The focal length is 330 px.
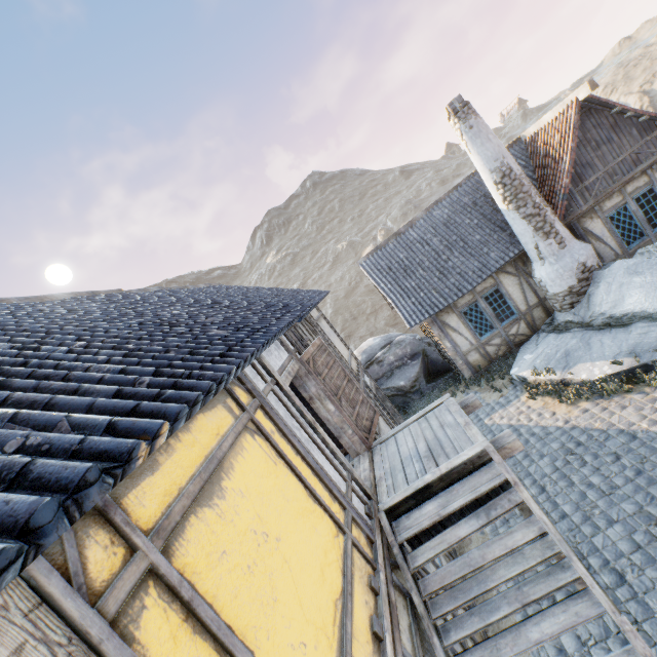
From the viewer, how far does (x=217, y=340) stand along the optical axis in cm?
338

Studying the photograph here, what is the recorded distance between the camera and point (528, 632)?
10.6 ft

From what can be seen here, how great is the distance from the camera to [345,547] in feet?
11.4

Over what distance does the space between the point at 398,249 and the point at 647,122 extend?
799cm

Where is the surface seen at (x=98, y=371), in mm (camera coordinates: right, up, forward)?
(-1607, -297, 2291)

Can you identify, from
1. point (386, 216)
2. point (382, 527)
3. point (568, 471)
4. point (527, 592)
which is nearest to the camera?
point (527, 592)

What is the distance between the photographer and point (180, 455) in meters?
2.41

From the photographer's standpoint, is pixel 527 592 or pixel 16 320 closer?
pixel 527 592

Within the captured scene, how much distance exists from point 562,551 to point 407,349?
1078cm

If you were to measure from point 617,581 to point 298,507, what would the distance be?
5.15 m

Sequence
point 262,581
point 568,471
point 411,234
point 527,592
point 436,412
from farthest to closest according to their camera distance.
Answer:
point 411,234, point 568,471, point 436,412, point 527,592, point 262,581

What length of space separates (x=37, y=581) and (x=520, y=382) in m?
11.5

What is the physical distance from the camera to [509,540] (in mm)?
3680

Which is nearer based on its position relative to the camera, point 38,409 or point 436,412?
point 38,409

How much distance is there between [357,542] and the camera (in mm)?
3721

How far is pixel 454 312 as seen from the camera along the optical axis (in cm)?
1177

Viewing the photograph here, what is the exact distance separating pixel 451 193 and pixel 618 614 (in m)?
12.9

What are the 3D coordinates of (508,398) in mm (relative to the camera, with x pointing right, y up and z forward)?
(5463, -2132, 9961)

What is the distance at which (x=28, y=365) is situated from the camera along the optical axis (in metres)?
2.32

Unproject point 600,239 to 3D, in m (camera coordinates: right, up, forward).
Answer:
(8.63, 2.82, 10.44)

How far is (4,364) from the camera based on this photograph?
233cm

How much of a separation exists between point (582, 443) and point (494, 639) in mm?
5320

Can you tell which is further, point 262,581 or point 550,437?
point 550,437
